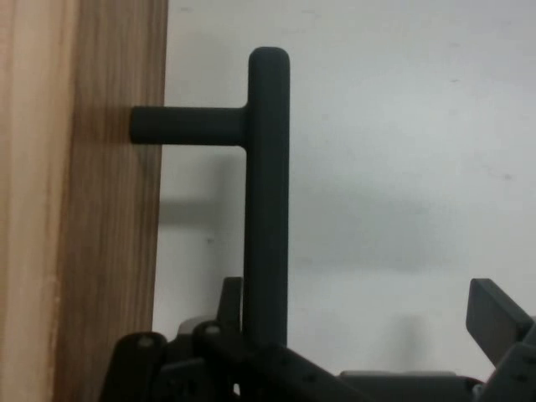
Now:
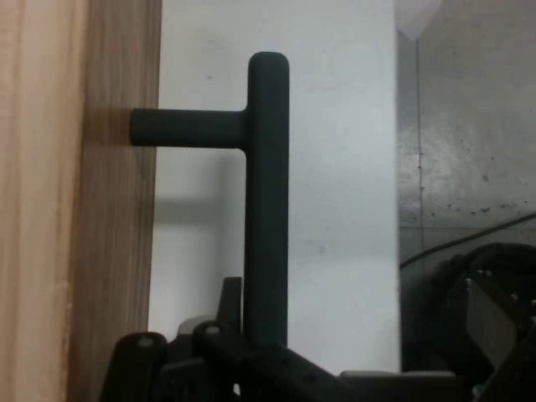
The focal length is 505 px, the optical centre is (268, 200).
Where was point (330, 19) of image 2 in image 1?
out of view
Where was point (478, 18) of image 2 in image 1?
out of view
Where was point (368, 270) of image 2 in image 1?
out of view
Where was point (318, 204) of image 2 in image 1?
out of view
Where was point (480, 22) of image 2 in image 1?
out of view
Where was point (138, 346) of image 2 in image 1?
on the gripper
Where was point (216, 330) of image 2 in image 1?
on the gripper
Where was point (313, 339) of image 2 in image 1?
out of view
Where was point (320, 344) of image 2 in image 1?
out of view
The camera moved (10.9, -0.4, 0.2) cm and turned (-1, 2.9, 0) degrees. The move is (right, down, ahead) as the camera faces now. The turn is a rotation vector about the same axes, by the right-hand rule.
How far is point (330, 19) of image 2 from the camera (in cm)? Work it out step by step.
Same point in image 1: out of view, so can't triangulate
Depth ~ 26.7 cm
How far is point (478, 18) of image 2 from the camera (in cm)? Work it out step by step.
Same point in image 1: out of view, so can't triangulate
Depth ~ 89.1 cm
